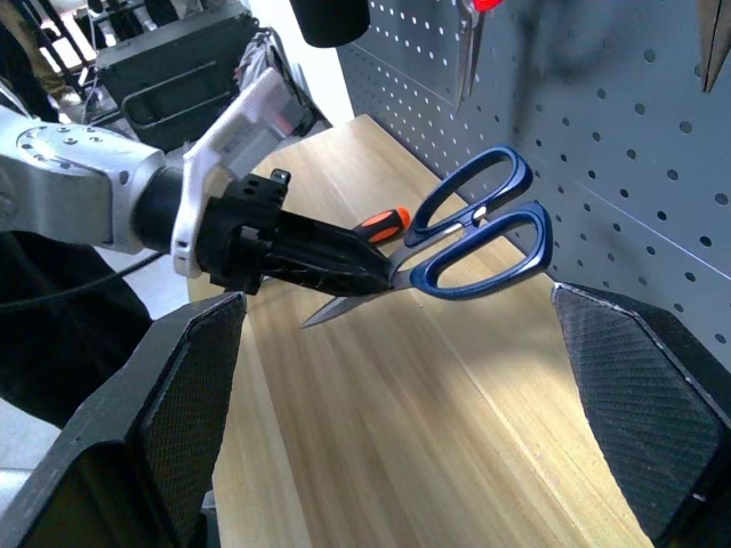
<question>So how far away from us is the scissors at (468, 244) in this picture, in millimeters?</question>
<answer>227 mm.</answer>
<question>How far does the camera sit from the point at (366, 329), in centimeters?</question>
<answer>37.3 cm.</answer>
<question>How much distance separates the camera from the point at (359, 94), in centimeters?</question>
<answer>68.3 cm.</answer>
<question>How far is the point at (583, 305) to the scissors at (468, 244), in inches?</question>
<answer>5.4 in.</answer>
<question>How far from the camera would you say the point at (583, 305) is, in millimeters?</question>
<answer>91 mm.</answer>
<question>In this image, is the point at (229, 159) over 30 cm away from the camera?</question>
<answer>No.</answer>
